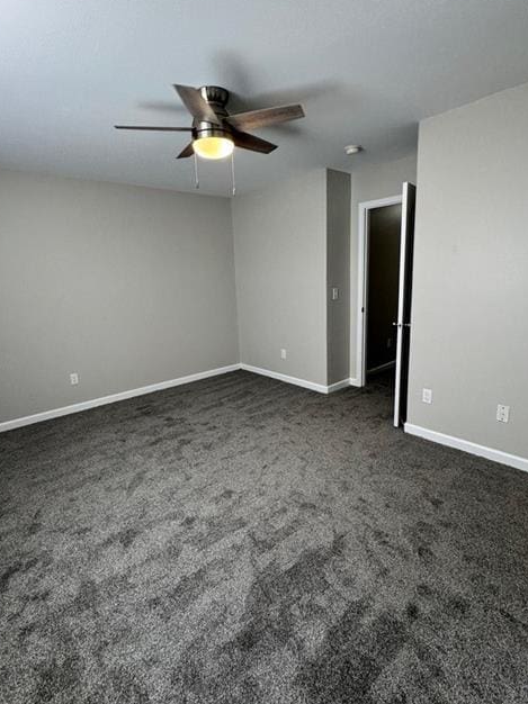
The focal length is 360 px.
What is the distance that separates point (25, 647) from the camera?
4.86 feet

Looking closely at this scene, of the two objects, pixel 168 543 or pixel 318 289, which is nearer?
pixel 168 543

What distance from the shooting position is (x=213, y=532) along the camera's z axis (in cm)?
211

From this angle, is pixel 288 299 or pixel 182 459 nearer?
pixel 182 459

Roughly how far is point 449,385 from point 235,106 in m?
2.57

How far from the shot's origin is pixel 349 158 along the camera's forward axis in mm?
3455

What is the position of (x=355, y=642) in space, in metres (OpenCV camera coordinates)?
(0.37, 1.18, 1.49)

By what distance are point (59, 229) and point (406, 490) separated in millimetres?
3989

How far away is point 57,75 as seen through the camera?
1834mm

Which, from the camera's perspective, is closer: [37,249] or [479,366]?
[479,366]

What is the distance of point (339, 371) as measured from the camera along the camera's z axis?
4442mm

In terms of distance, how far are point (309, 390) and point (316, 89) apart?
310 cm

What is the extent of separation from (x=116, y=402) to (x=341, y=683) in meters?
3.61

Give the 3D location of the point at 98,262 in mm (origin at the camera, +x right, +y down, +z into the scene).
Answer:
(-1867, -1012, 3917)

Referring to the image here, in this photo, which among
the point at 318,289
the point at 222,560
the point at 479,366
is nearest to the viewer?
the point at 222,560

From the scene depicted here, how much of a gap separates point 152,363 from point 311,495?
113 inches

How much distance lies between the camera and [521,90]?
224 cm

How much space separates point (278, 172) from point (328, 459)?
299cm

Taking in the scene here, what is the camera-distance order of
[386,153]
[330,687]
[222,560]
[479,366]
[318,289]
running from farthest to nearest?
[318,289] → [386,153] → [479,366] → [222,560] → [330,687]

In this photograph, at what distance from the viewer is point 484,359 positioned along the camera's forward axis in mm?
2684

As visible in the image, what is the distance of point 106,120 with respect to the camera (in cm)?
239

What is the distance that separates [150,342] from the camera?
4.46 m

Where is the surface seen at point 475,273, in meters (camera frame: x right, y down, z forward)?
(1.54, -0.58, 2.63)
